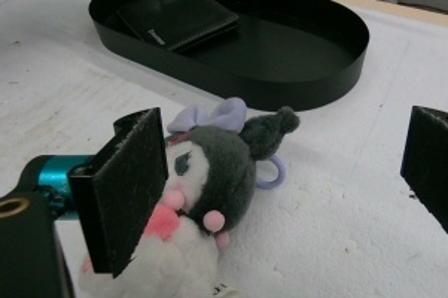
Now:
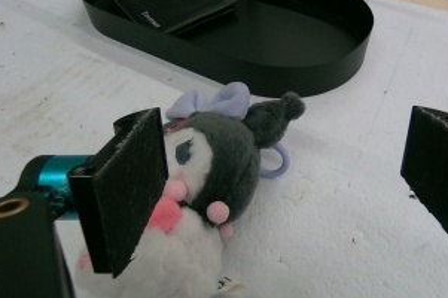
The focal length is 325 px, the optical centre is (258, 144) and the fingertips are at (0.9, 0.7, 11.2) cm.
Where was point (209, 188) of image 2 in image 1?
[206, 198]
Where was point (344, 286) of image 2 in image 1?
[336, 294]
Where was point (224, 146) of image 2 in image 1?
[220, 158]
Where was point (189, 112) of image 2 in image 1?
[189, 126]
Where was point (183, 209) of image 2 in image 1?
[181, 217]
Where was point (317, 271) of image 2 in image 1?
[311, 279]
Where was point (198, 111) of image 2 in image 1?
[198, 124]
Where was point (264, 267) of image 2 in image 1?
[259, 275]
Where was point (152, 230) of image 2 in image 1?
[150, 236]
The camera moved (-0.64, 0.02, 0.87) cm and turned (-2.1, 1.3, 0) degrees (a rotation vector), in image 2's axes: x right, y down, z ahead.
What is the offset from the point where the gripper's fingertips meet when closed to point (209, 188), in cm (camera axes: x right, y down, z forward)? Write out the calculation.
Match in image 1: (206, 198)
Lens distortion: small, but the parallax is too slight for a reliable depth
Depth by eye ≈ 14.4 cm
Right of the camera = (x - centre x) · depth / focal length = (209 - 258) · 14.4 / 325 = -2.2 cm
Down from the camera = (y - centre y) · depth / focal length = (188 - 144) · 14.4 / 325 = 1.9 cm
Offset = (right, down, depth) - fingertips = (-2.2, 1.9, 14.4) - (0.9, 0.7, 11.2) = (-3.1, 1.2, 3.2) cm
Is that point where the fingertips would close? no
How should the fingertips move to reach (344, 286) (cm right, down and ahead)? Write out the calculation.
Match in image 1: (336, 294)
Lens distortion: small
Without the rotation = (336, 294) rotated by (2.1, -1.3, 0) degrees = (327, 279)
Disparity in x = 327 - 344 = -17 px
Pixels from centre = 327 - 258 = 69 px
Depth = (focal length · move right - pixels from centre · move ahead) / disparity = (325 · (-0.64) - 69 · 0.87) / (-17) = (-208 - 60.03) / (-17) = -268.03 / (-17) = 15.8 cm
Right of the camera = (x - centre x) · depth / focal length = (344 - 258) · 15.8 / 325 = 4.2 cm
Down from the camera = (y - centre y) · depth / focal length = (286 - 144) · 15.8 / 325 = 6.9 cm
Offset = (right, down, depth) - fingertips = (4.2, 6.9, 15.8) - (0.9, 0.7, 11.2) = (3.3, 6.2, 4.6) cm
Is that point where the fingertips would close? no
